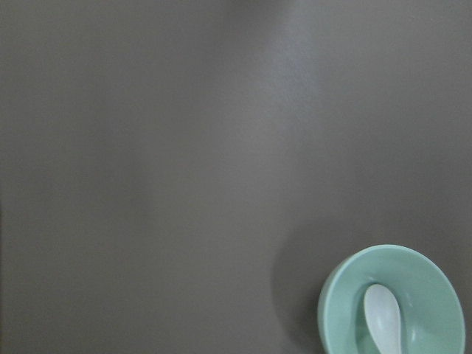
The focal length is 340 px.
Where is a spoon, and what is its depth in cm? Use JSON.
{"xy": [380, 305], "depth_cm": 34.1}
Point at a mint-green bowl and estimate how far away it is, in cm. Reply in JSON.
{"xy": [433, 327], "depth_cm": 32.2}
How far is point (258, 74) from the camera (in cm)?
38.4
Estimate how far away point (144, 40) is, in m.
0.370
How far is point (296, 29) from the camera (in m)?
0.405
